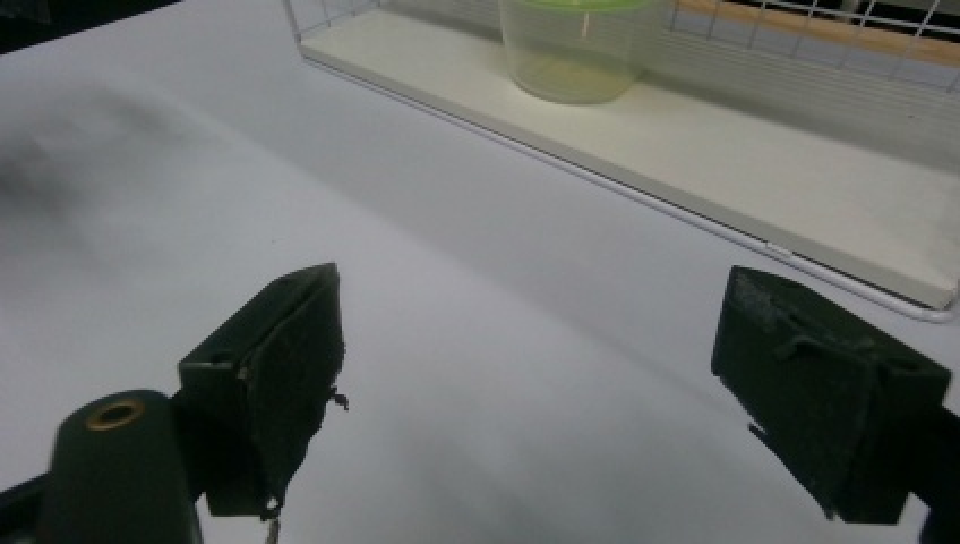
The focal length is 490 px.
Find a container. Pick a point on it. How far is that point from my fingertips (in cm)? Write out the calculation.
Where the fingertips would meet: at (518, 300), depth ≈ 11.2 cm
Container: at (573, 39), depth ≈ 24.0 cm
Ahead = object depth - fingertip depth = 24.0 - 11.2 = 12.8 cm
Right of the fingertips ≈ 3.8 cm
Down from the fingertips ≈ -12.0 cm
Straight-line distance = sqrt(ahead^2 + right^2 + down^2) = sqrt(12.8^2 + 3.8^2 + (-12.0)^2) = 18.0 cm
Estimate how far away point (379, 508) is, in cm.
14.7
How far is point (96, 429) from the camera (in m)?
0.058
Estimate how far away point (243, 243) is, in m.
0.232
